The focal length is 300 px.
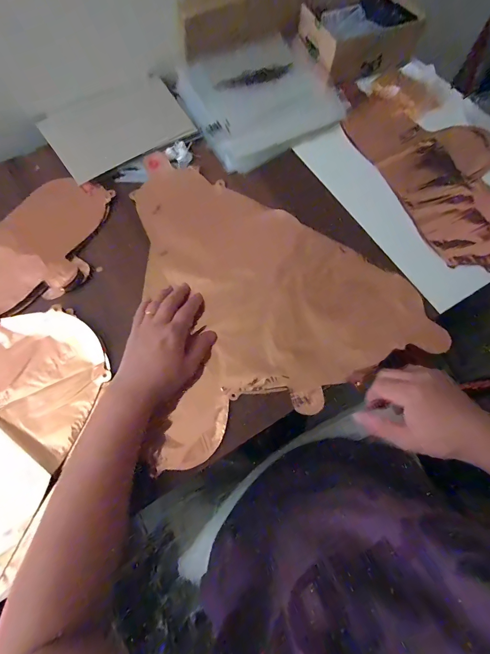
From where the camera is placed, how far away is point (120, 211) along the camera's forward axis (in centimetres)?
45.2

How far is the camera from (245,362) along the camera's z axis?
0.376 meters

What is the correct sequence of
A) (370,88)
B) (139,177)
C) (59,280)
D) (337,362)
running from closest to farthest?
(337,362) → (59,280) → (139,177) → (370,88)

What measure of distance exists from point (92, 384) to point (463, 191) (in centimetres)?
63.8

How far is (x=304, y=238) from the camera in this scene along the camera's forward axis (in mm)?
440

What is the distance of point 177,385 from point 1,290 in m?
0.284

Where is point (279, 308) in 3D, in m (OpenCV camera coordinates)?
(0.048, -0.025, 0.408)

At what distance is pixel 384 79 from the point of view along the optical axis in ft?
1.716

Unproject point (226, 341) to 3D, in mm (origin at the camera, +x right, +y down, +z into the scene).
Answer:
(-24, 19, 389)

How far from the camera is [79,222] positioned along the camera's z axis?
1.448ft

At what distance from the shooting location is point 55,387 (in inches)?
14.32

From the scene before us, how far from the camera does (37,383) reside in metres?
0.364

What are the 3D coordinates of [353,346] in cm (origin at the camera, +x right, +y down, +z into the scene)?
(13.8, 2.4, 38.0)

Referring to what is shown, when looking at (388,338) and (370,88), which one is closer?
(388,338)

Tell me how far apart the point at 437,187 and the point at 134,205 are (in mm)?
519

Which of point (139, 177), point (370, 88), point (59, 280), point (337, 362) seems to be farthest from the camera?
point (370, 88)

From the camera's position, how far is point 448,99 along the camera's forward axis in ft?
1.762

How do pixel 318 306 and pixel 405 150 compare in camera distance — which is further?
pixel 405 150

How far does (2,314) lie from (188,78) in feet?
1.555

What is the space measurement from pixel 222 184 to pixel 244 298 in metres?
0.198

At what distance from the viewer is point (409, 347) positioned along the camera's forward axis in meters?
0.384

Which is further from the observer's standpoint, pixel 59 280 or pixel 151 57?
pixel 151 57

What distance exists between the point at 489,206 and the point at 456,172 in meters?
0.078
